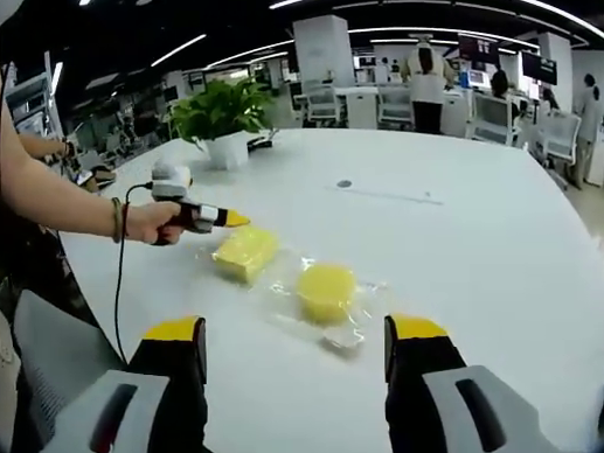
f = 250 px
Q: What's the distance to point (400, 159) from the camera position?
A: 72.4 centimeters
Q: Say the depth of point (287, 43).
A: 477.4 centimeters
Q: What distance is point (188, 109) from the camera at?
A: 70.4 centimeters
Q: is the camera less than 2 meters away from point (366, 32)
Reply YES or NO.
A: NO
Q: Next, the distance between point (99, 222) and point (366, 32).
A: 692.7 centimeters
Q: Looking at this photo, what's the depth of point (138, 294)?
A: 37.4 centimeters
